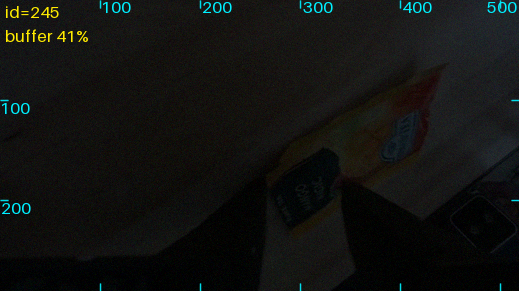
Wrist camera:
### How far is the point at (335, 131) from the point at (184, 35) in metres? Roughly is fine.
0.06 metres

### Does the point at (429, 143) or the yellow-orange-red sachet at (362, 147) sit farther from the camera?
the point at (429, 143)

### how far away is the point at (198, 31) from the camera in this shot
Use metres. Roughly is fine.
0.06 metres

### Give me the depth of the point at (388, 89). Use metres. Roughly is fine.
0.11 metres

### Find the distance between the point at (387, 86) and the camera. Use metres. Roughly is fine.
0.11 metres

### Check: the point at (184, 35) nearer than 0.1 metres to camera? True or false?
true

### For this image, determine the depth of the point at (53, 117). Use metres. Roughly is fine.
0.06 metres

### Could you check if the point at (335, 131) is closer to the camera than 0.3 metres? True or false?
true

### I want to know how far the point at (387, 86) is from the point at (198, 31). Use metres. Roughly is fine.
0.08 metres

